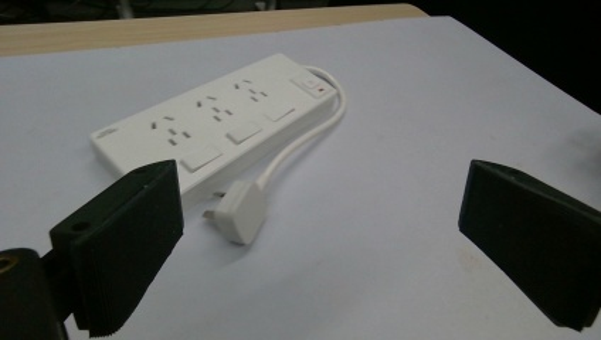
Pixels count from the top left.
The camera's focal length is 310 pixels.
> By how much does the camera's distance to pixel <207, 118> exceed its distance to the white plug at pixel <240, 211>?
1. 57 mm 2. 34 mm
1
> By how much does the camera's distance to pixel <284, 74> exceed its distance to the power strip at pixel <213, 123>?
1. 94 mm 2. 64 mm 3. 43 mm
2
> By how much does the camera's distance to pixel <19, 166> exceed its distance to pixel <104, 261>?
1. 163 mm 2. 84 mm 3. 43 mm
1
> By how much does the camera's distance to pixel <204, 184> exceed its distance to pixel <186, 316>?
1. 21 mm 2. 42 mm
2
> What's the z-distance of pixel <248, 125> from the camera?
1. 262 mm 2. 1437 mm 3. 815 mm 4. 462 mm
1
